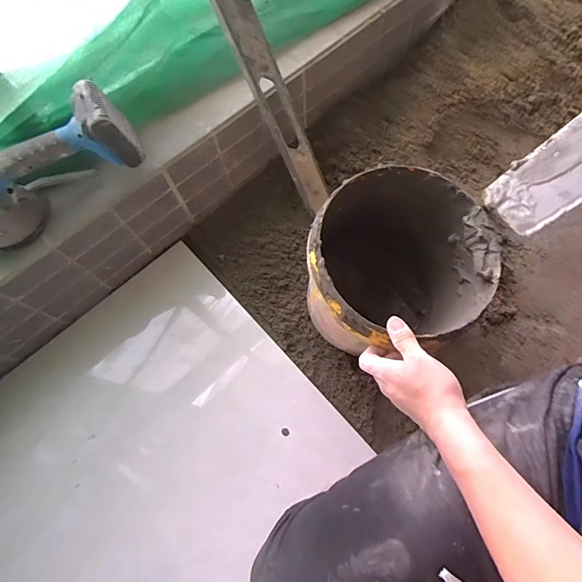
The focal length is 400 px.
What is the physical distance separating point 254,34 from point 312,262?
0.356 metres

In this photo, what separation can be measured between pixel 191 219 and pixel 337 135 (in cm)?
33.9

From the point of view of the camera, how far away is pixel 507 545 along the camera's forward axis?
302mm

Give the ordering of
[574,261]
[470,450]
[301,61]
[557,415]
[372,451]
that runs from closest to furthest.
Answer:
[470,450], [557,415], [372,451], [301,61], [574,261]

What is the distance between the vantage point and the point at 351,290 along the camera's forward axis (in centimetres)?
70.3

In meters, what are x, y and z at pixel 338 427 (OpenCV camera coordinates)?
(0.076, 0.218, 0.635)

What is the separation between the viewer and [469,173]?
795mm

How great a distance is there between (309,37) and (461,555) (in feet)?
2.526

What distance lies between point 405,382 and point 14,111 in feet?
1.934

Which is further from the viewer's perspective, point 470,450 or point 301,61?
point 301,61

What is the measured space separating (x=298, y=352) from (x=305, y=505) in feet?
0.907

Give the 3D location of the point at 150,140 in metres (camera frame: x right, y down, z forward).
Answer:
(-0.224, -0.241, 0.633)

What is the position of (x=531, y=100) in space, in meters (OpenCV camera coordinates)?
(0.492, -0.389, 0.794)

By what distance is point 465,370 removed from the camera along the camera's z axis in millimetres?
704

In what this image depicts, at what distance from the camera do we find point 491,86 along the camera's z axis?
0.791 m

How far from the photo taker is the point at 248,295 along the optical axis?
73.8cm

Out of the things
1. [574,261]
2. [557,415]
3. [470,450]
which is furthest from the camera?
[574,261]

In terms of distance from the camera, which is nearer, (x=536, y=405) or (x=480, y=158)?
(x=536, y=405)

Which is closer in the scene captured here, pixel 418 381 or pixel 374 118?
pixel 418 381

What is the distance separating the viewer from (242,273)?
0.752 m

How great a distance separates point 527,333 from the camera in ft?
2.386

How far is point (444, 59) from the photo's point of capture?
31.39 inches

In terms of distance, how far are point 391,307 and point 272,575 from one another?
1.434ft
